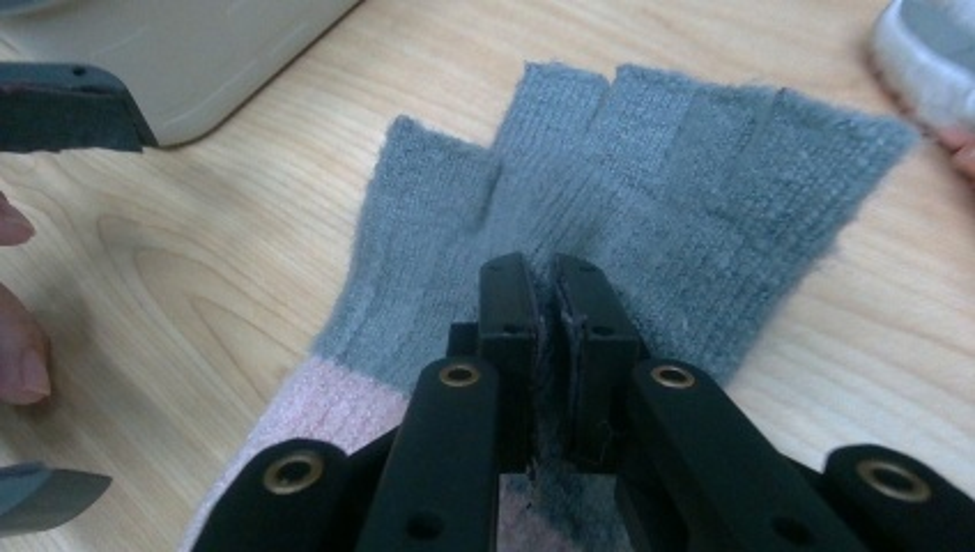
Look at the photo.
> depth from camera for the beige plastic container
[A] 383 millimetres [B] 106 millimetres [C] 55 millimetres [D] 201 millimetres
D
